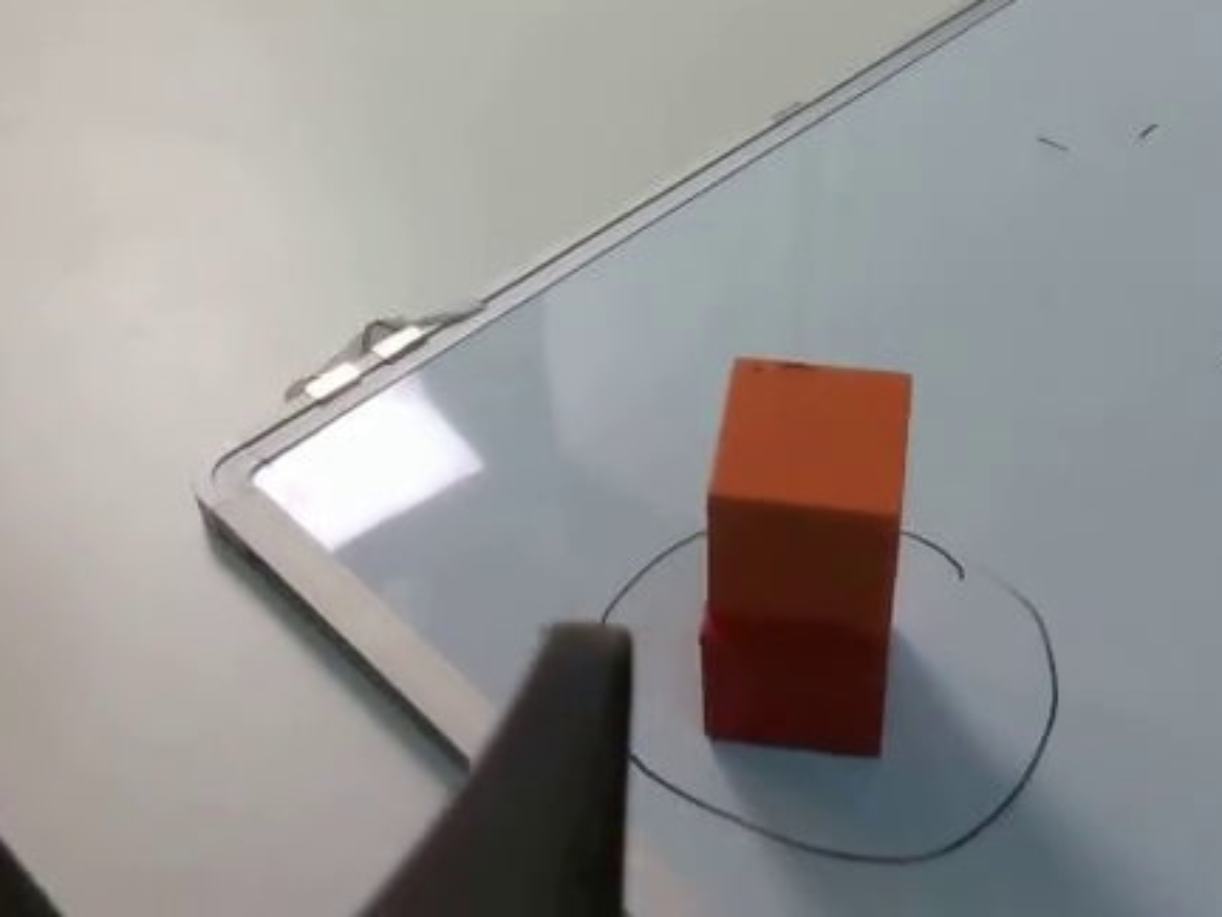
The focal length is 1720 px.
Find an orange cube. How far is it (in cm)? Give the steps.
Pixel: (810, 462)
Opposite edges: (794, 620), (817, 366)
Span in pixels = sqrt((817 - 794)^2 + (620 - 366)^2) = 255 px
True span: about 6.6 cm
Depth = focal length * true span / span in pixels = 1720 * 6.6 / 255 = 44.5 cm
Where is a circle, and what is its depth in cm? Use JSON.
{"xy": [974, 669], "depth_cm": 50.5}
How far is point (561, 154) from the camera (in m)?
0.723
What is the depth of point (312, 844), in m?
0.474
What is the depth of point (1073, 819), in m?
0.469
